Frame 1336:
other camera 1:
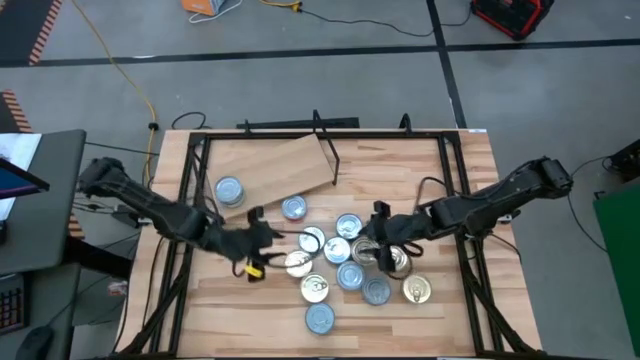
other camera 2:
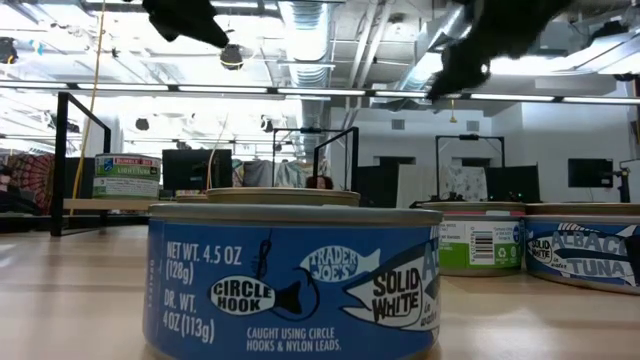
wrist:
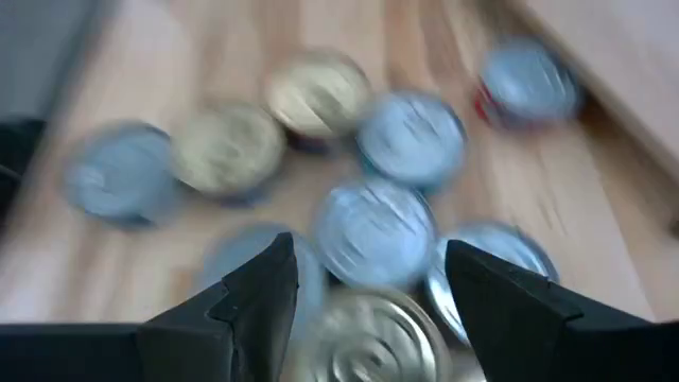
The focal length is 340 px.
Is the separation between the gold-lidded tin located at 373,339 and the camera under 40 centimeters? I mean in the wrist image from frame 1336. Yes.
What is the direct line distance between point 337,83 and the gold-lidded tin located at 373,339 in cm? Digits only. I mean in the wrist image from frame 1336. 20.2
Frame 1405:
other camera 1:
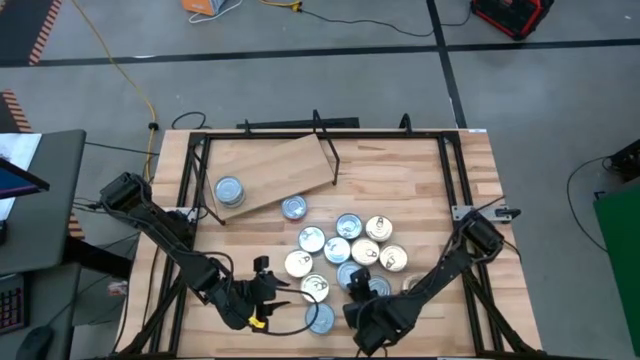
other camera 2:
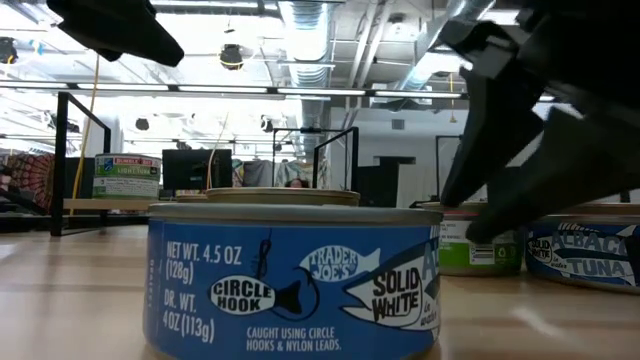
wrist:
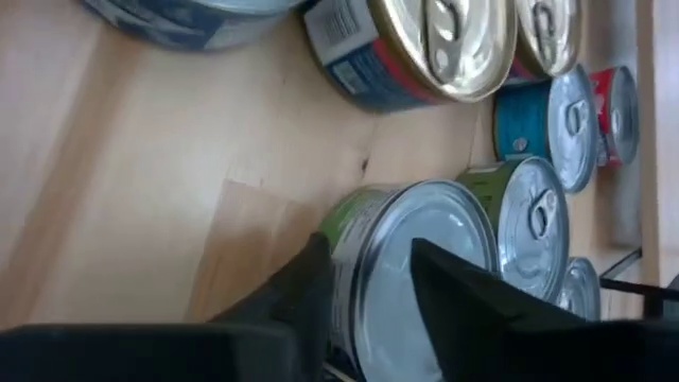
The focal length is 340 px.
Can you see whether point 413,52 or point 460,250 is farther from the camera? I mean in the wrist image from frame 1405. point 460,250
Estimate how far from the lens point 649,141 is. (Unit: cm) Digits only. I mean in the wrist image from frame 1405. 31.0
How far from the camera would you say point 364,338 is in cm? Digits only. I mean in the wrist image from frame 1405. 10.6
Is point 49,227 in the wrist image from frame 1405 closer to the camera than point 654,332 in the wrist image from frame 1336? No.
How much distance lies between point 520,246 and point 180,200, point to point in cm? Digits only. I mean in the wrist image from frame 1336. 26.0
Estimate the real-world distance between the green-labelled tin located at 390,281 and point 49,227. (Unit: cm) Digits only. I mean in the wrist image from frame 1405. 9.5
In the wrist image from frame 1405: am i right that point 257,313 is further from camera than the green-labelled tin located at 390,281 No.
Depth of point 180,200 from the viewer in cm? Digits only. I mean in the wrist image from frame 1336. 28.1
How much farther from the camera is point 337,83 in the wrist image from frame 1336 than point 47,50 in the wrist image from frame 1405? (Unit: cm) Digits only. 21.0
